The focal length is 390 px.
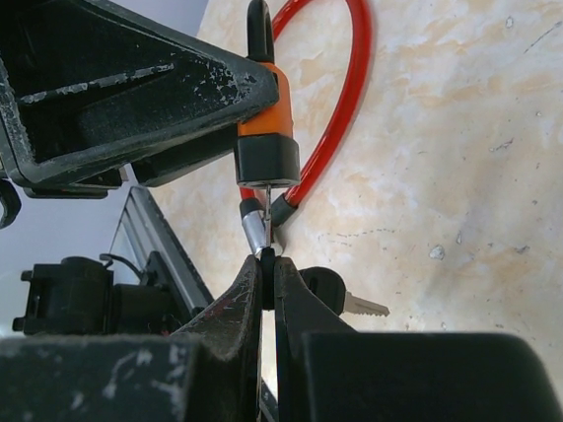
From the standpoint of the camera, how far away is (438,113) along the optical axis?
229 mm

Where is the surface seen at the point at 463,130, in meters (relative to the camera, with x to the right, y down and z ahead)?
(0.102, -0.045, 0.215)

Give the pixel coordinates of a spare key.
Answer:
[358, 304]

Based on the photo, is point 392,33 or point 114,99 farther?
point 392,33

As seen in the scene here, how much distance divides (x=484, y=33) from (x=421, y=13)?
5.4 centimetres

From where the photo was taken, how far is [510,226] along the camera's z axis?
0.610 feet

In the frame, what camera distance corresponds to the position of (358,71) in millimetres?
280

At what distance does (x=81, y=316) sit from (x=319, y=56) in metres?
0.332

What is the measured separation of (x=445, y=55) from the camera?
0.763ft

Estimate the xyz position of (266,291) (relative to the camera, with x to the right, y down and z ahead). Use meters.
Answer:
(-0.004, 0.022, 0.104)

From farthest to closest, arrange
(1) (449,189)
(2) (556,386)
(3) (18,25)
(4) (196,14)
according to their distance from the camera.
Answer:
(4) (196,14)
(1) (449,189)
(2) (556,386)
(3) (18,25)

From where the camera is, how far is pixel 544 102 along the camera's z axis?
0.184 meters

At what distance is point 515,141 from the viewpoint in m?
0.191

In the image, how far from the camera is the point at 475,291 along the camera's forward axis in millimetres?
194

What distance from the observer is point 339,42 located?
31.3 centimetres

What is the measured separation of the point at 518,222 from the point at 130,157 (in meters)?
0.175

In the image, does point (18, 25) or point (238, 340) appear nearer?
point (238, 340)
